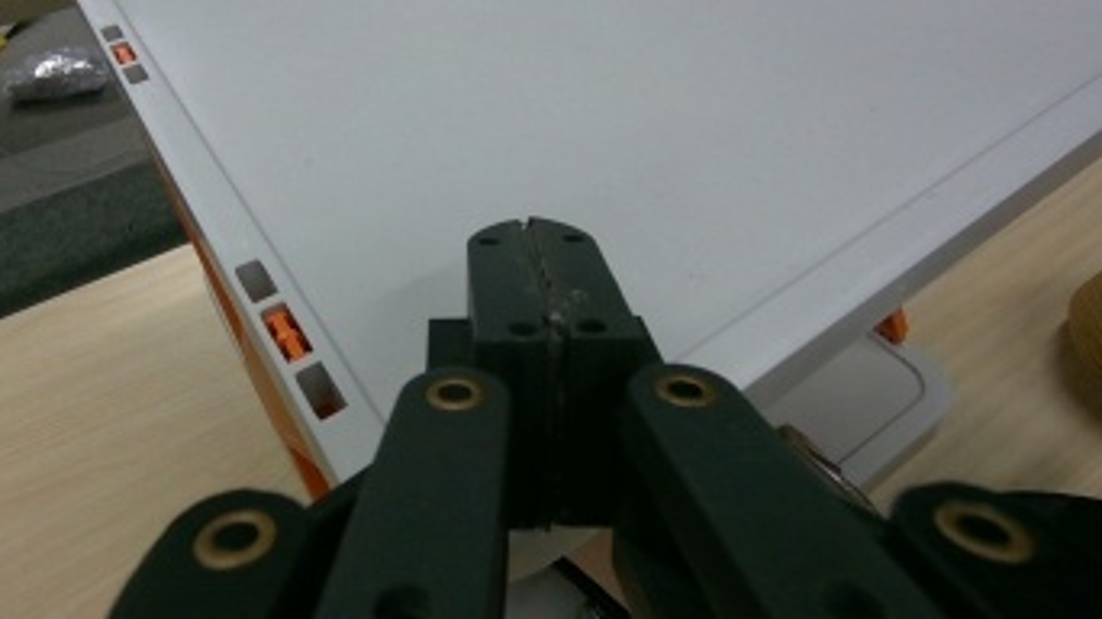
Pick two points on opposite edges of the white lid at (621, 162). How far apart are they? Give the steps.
Actual span ≈ 16.4 cm
Endpoints: (167, 165), (1069, 160)
Apparent span = sqrt((1069 - 167)^2 + (165 - 160)^2) = 902 px
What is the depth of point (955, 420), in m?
0.281
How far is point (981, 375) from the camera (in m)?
0.295
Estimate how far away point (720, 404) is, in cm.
6.8
